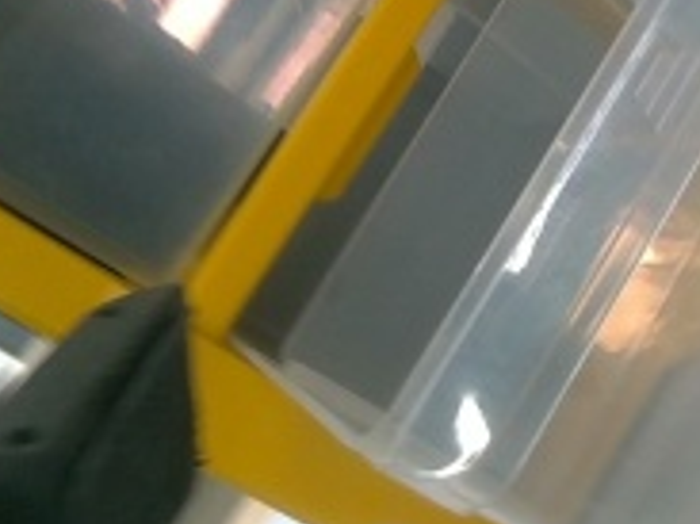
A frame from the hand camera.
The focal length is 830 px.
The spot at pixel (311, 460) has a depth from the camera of 18 cm.
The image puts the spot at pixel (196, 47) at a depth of 18 cm.
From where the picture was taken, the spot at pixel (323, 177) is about 19 cm away.
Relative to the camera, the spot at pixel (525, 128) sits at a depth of 21 cm.
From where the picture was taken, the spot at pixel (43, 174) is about 17 cm away.
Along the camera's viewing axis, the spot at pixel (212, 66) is 19 cm out.
